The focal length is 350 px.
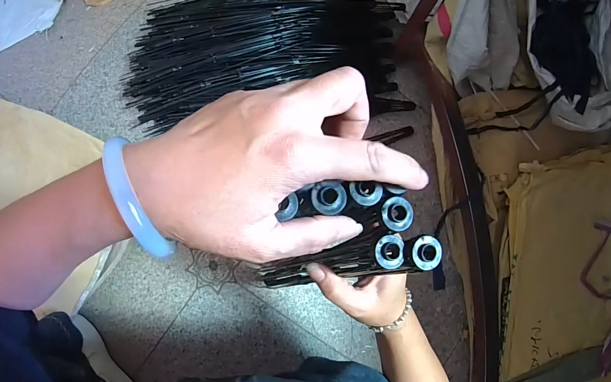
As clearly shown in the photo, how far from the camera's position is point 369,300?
270 mm

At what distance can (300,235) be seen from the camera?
16.9cm

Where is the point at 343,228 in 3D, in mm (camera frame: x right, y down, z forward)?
(20, 20, 183)

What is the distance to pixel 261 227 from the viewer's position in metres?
0.156

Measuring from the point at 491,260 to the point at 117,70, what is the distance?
956mm

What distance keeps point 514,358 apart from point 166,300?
2.708ft

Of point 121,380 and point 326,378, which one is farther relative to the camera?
point 121,380

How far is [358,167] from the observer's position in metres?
0.155

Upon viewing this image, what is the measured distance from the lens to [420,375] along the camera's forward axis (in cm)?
31.5

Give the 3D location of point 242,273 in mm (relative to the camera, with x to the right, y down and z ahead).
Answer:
(-125, 168, 691)

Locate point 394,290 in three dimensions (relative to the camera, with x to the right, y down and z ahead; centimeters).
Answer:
(7.7, 8.2, 28.1)

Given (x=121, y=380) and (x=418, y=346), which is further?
(x=121, y=380)

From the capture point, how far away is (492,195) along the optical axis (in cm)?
72.5

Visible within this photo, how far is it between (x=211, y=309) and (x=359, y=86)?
61.8 centimetres

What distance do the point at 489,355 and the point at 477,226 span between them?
0.877ft

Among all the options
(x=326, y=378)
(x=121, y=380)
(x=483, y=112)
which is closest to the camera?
(x=326, y=378)

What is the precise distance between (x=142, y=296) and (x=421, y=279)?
612 mm

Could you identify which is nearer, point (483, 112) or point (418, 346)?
point (418, 346)

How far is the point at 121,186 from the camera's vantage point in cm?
13.9

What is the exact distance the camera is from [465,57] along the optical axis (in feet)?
1.920

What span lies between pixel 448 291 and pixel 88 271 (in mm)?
790

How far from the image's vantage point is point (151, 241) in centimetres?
15.2

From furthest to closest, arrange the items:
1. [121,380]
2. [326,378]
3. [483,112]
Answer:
[483,112]
[121,380]
[326,378]
